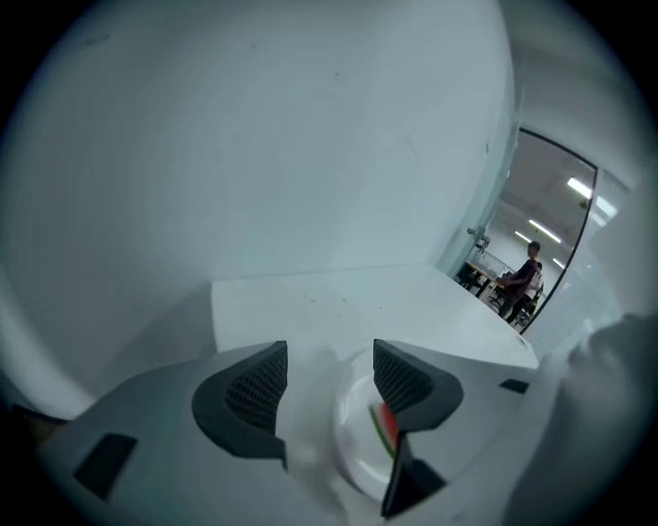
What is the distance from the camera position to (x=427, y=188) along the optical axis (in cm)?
30.1

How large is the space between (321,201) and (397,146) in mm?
159

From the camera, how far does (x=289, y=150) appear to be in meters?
0.142

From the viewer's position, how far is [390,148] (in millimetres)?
196

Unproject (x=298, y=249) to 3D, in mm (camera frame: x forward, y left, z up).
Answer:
(214, 45, 21)

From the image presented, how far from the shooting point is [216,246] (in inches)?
6.09

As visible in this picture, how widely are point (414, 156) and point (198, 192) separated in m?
0.328

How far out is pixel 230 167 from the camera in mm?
123

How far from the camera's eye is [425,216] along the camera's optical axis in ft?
1.185

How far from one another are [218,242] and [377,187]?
0.236 meters

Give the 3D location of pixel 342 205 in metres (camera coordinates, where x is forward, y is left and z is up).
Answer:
(0.212, -0.018, 0.083)

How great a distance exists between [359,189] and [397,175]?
8.7cm

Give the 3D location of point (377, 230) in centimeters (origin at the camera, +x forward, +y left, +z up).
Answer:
(28.3, -9.0, 6.3)

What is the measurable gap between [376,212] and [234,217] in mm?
215

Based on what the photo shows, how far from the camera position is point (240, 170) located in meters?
0.129

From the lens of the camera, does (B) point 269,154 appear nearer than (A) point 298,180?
Yes

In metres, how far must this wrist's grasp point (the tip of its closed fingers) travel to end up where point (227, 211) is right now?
0.164

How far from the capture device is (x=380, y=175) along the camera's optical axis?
0.706 ft

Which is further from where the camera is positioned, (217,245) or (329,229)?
(329,229)

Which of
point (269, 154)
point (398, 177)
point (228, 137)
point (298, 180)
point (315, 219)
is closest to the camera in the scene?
point (228, 137)

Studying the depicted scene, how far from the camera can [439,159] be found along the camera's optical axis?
0.886 ft

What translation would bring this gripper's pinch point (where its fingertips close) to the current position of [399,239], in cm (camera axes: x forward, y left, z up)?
(23.8, -15.6, 11.1)

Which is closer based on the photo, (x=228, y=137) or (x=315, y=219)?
(x=228, y=137)

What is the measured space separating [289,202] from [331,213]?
0.061m

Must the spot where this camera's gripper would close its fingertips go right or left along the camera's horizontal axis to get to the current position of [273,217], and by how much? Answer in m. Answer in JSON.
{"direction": "left", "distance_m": 0.075}

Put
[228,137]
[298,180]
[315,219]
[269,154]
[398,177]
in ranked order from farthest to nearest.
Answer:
[398,177] → [315,219] → [298,180] → [269,154] → [228,137]
